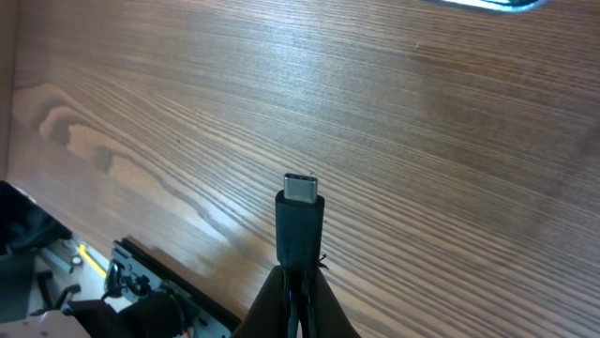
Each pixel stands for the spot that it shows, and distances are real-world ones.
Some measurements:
how far away is the spot at <241, 53> from the spot at <49, 127>
No need to be exact. 44 cm
Checking: how far is the spot at <322, 33> from the spot at <300, 141>? No need to be exact. 11 cm
Based on this photo, what's the distance between the spot at <442, 284> and the spot at <349, 168>? No need to be exact. 14 cm
closer one? the spot at <241, 53> / the spot at <442, 284> The spot at <442, 284>
Camera distance of the spot at <322, 33>? No need to be exact. 31 cm
Camera distance of the spot at <300, 141>? No need to be exact. 33 cm
When you look at this photo, can you tell me which of the two, the spot at <502, 106> or the spot at <349, 168>, is positioned farther away from the camera that took it? The spot at <349, 168>
I want to know how far the spot at <49, 127> is from the camera. No need to be exact. 55 cm
